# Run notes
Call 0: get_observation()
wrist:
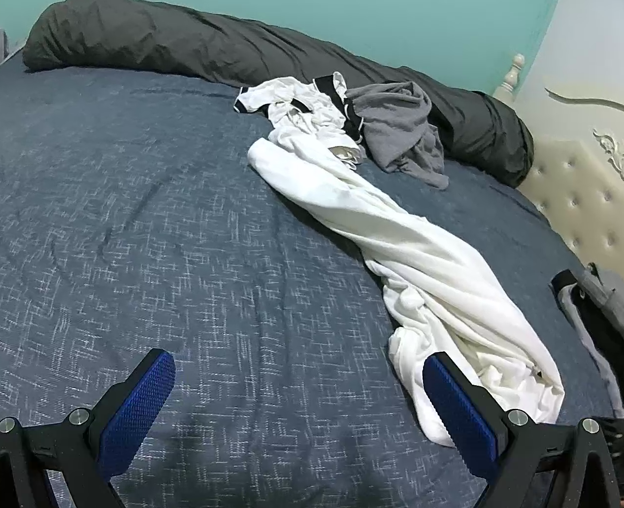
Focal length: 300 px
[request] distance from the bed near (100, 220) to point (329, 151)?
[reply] 367 mm or so.
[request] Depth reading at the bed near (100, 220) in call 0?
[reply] Around 225 mm.
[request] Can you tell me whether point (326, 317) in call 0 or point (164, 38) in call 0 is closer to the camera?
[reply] Should be point (326, 317) in call 0.
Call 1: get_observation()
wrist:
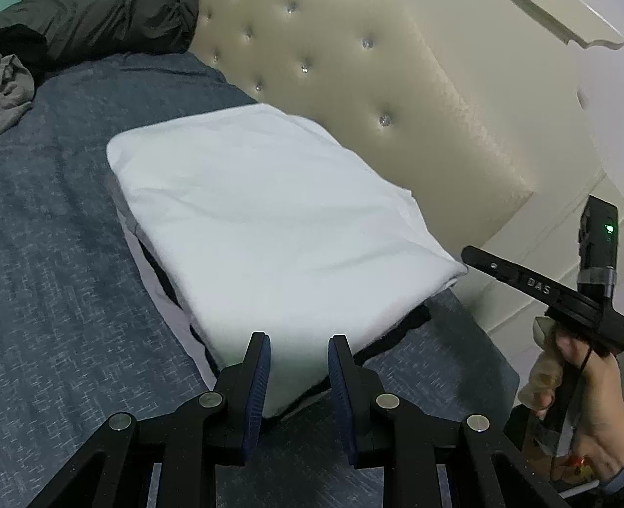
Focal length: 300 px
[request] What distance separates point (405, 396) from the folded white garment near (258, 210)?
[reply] They're about 243 mm apart.
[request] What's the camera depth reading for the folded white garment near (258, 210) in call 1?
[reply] Somewhere near 206 mm.
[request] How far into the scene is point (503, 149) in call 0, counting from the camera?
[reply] Close to 819 mm.
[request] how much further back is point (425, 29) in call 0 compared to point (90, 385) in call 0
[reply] Approximately 693 mm.
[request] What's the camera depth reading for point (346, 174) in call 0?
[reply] Approximately 425 mm.
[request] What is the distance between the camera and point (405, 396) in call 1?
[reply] That's 295 mm.
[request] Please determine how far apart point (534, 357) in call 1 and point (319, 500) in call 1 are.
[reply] I'd say 501 mm.
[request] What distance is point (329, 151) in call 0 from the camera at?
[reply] Close to 484 mm.
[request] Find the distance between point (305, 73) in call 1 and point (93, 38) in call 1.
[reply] 550 mm or so.
